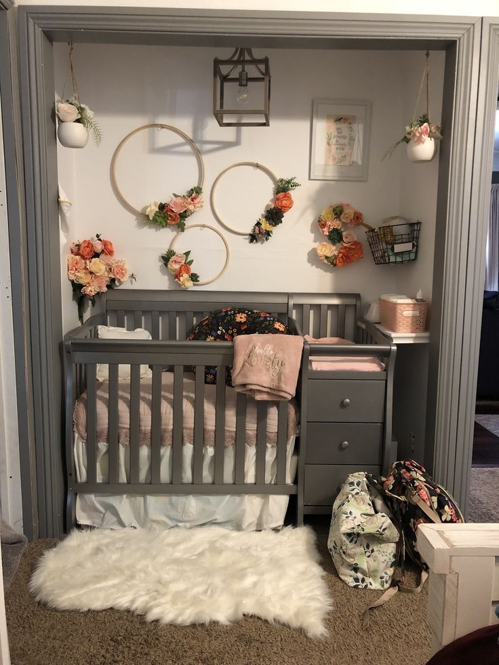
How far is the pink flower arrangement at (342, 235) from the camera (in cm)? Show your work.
Opposite edges: (339, 203), (339, 268)
Physical size ≈ 35.3 cm
Apparent size = 268 - 203 = 65 px
Focal length ≈ 580 px
Depth = focal length × physical size / apparent size = 580 × 35.3 / 65 = 315.0 cm
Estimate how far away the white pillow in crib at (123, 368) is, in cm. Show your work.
Opposite edges: (123, 328), (123, 379)
Physical size ≈ 26.2 cm
Apparent size = 379 - 328 = 51 px
Depth = focal length × physical size / apparent size = 580 × 26.2 / 51 = 298.0 cm
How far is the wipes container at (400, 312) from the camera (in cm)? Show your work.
Opposite edges: (379, 314), (427, 314)
Physical size ≈ 21.1 cm
Apparent size = 427 - 379 = 48 px
Depth = focal length × physical size / apparent size = 580 × 21.1 / 48 = 255.0 cm
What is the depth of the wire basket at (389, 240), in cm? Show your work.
Opposite edges: (365, 232), (420, 232)
Physical size ≈ 27.2 cm
Apparent size = 420 - 365 = 55 px
Depth = focal length × physical size / apparent size = 580 × 27.2 / 55 = 286.8 cm
